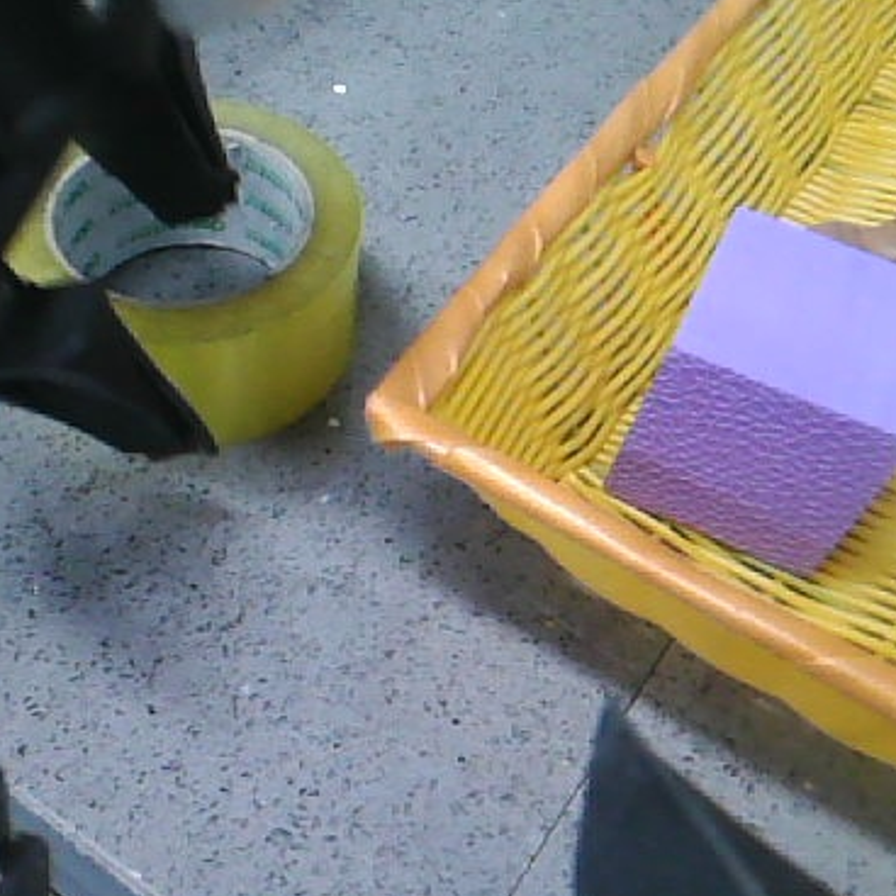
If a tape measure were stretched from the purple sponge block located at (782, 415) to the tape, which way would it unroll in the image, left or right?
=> left
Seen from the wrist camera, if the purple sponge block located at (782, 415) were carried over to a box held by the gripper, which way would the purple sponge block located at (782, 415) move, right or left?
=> left
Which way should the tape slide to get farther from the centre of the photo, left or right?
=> left
